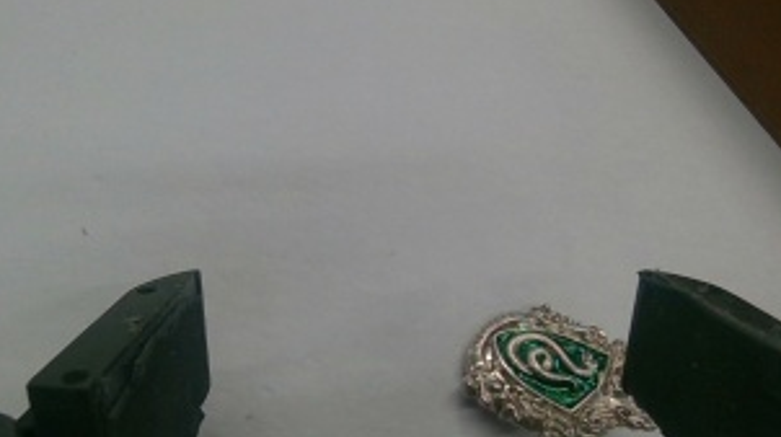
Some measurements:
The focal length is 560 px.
how wide the silver-and-green crest badge is? I need it in millimetres.
roughly 41 millimeters

In this picture, how far from the camera is the silver-and-green crest badge? I need it in millimetres.
roughly 126 millimeters

